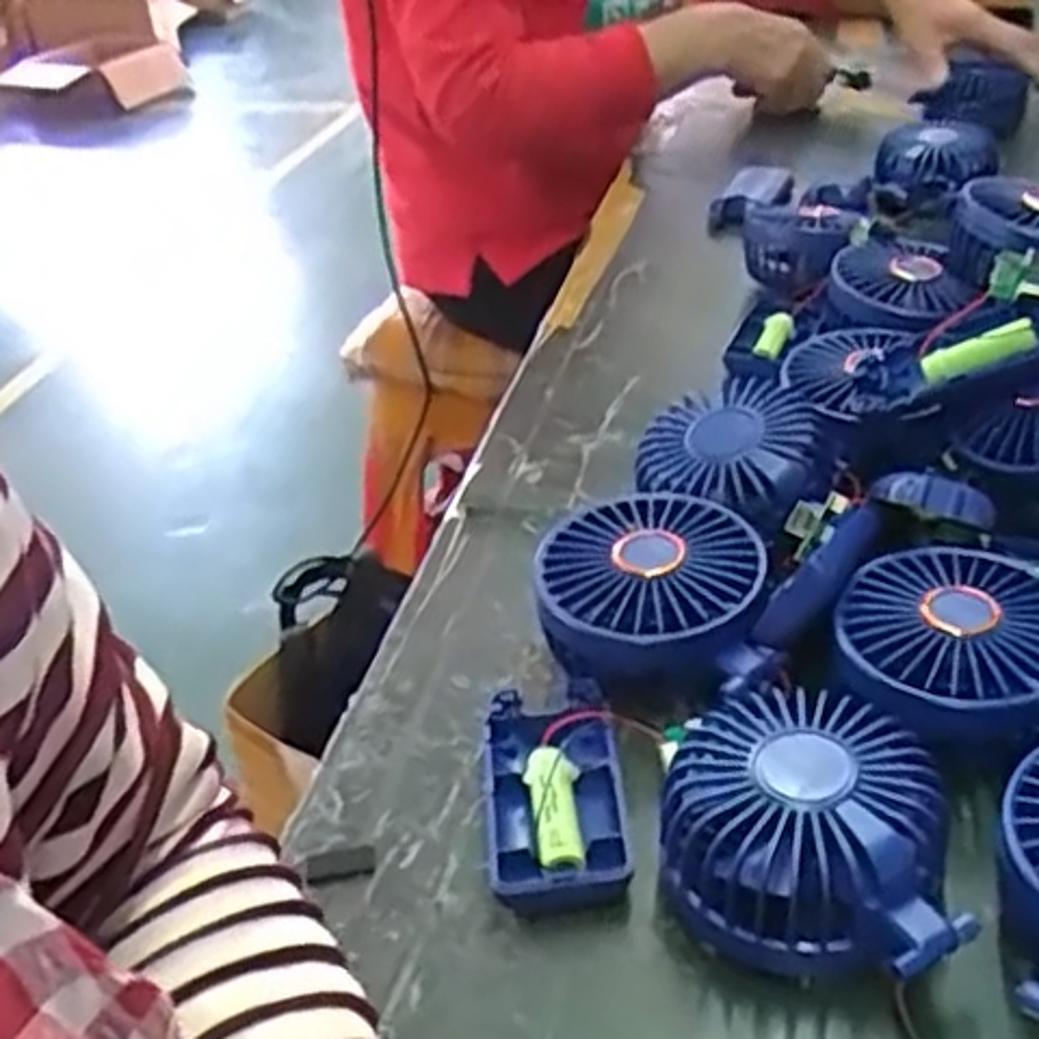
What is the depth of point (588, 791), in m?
0.409
